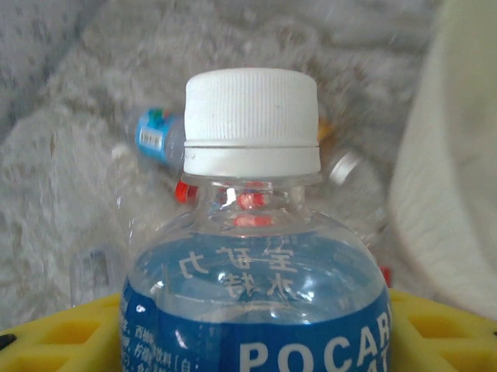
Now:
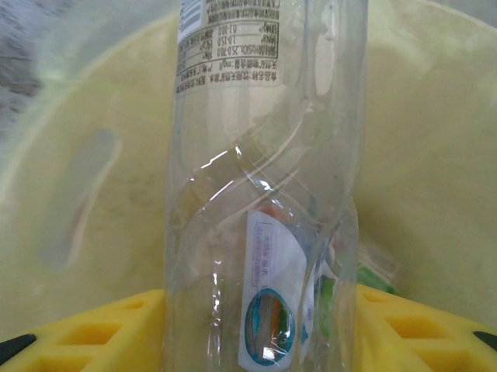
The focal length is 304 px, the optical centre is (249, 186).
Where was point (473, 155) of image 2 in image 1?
out of view
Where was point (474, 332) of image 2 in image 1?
on the gripper
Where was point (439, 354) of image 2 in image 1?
on the gripper
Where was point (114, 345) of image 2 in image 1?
on the gripper
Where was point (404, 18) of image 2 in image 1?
out of view
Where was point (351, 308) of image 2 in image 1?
on the gripper
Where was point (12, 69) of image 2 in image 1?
out of view
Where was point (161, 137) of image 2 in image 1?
out of view
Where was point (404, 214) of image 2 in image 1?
out of view
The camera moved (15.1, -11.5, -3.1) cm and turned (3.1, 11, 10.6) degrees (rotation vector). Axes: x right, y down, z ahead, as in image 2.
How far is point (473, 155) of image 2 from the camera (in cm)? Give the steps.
Match in image 1: out of view, so can't triangulate
Estimated depth: about 17.4 cm
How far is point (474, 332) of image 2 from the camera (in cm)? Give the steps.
Match in image 1: it moves with the camera, so can't triangulate
Estimated depth: about 6.2 cm
